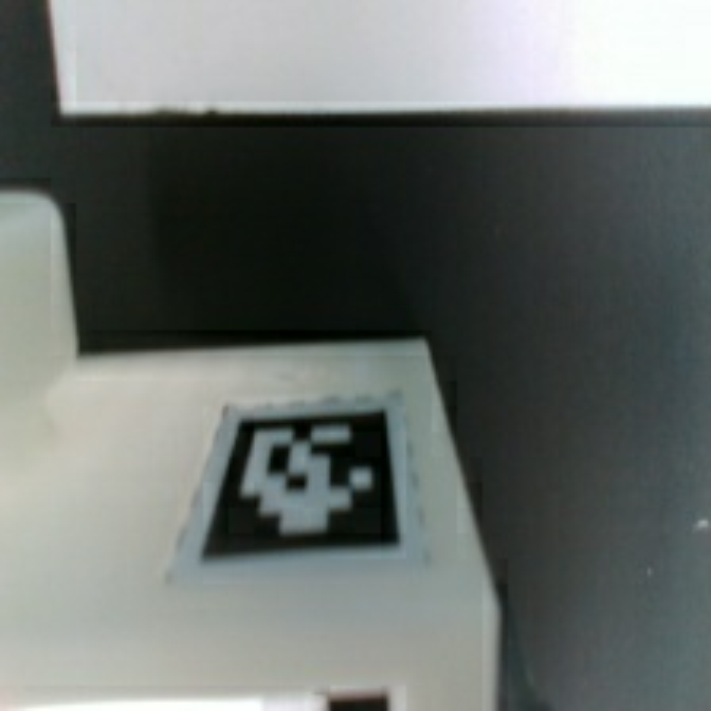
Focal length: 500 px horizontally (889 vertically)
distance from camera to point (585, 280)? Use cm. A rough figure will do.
8
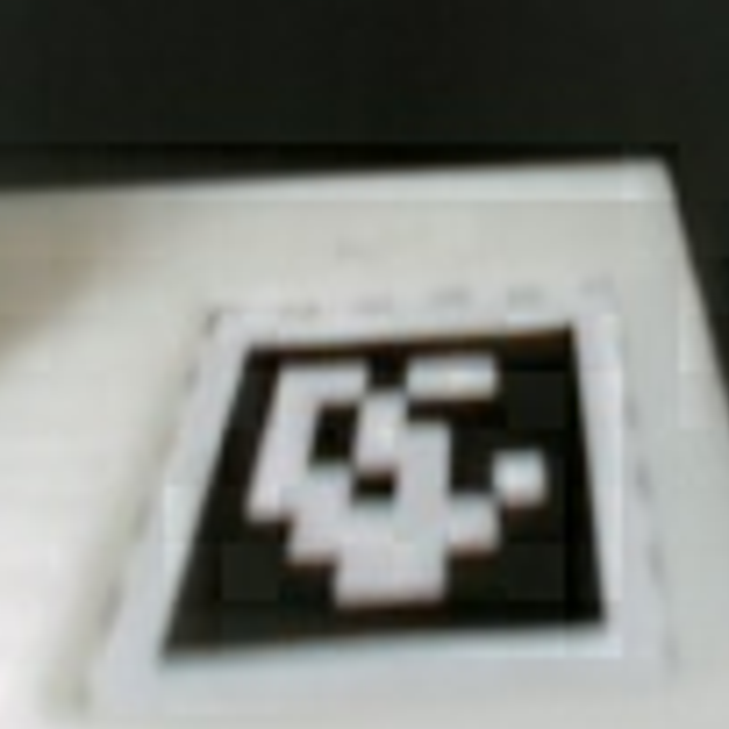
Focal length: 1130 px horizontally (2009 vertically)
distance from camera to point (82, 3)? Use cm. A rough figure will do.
13
